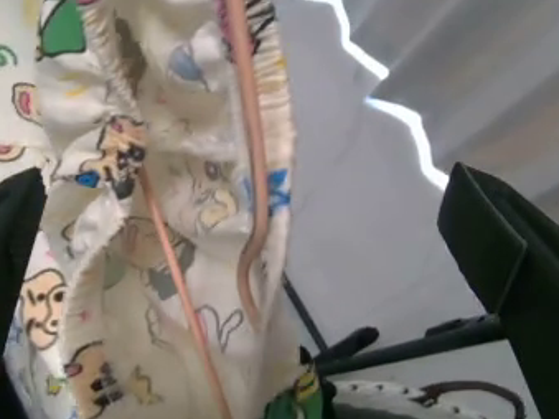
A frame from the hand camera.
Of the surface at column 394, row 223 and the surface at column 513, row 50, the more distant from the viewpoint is the surface at column 394, row 223.
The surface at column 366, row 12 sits 4 feet from the camera.
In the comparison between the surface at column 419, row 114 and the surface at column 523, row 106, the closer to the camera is the surface at column 523, row 106.
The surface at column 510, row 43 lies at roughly 4 feet from the camera.
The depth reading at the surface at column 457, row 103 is 4 feet.
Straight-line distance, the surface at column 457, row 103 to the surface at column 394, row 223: 1 foot.
